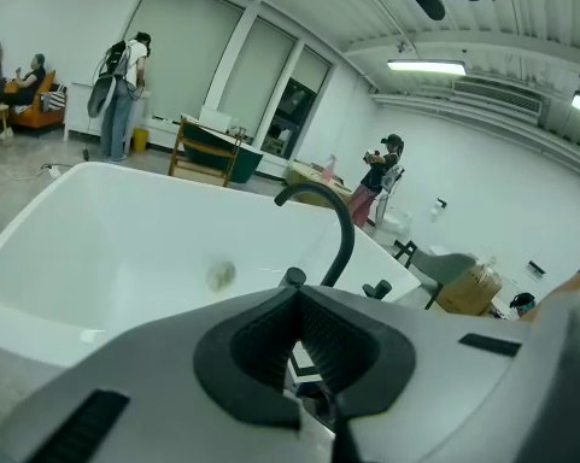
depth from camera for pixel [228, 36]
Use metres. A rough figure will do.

around 1.7m

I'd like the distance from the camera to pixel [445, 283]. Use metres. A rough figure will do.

around 1.0m

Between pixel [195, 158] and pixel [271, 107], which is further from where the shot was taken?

pixel [271, 107]

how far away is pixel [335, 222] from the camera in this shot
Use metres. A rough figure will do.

around 1.2m

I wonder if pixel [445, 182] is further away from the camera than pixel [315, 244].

yes

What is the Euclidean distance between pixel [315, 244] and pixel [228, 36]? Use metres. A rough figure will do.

around 3.2m

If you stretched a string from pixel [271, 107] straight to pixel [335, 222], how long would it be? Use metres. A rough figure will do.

around 2.6m

